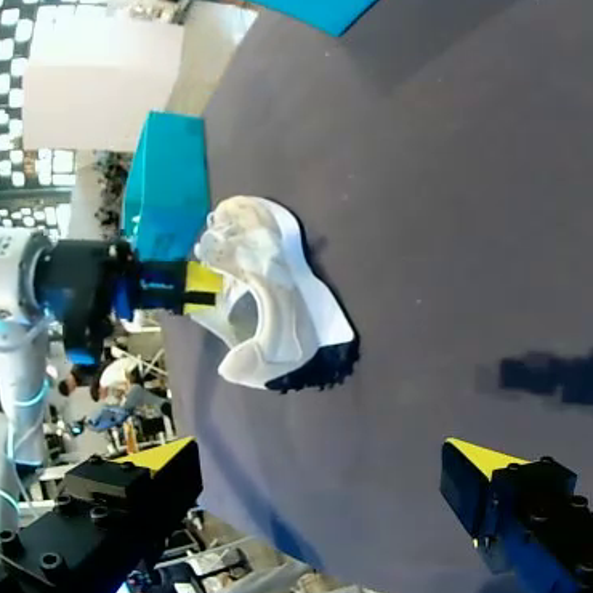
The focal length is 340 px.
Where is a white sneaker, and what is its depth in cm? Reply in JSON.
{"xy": [276, 316], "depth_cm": 31.0}
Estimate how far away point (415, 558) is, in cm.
26.8
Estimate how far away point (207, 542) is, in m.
3.838
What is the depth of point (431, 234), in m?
0.248
